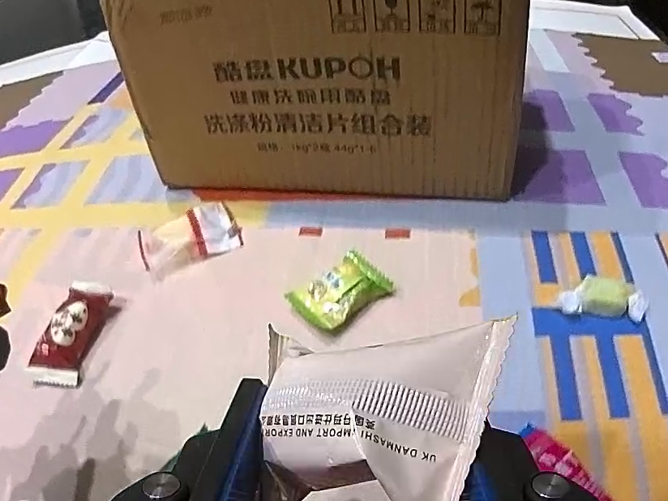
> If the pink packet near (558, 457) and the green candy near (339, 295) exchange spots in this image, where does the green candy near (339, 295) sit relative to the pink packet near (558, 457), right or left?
Right
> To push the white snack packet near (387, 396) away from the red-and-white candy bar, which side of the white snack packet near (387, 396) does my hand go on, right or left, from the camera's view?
Left
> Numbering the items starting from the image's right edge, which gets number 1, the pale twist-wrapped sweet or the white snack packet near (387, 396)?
The pale twist-wrapped sweet
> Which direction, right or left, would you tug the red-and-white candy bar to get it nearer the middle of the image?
Right
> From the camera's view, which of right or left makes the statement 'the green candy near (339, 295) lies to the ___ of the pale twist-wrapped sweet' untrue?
Right
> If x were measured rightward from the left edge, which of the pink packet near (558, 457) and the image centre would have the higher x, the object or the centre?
The object
